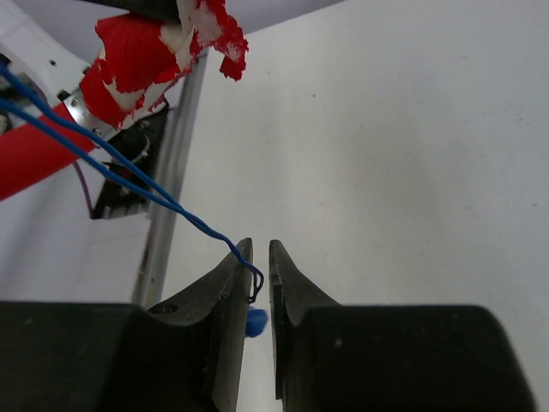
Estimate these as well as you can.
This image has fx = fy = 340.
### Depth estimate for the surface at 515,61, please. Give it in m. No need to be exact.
0.42 m.

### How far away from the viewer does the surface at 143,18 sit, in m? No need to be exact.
0.12 m.

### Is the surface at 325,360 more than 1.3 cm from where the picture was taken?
Yes.

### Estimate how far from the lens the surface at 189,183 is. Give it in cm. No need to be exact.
49 cm.

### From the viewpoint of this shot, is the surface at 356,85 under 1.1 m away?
Yes.

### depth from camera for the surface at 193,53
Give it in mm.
110 mm.

